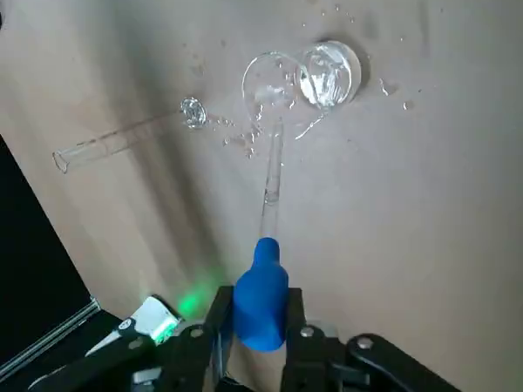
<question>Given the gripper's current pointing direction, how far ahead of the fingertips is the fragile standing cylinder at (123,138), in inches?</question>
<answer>13.7 inches.</answer>
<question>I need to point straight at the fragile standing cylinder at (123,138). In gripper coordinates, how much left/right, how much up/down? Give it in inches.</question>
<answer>Left by 8.8 inches; up by 3.2 inches.</answer>
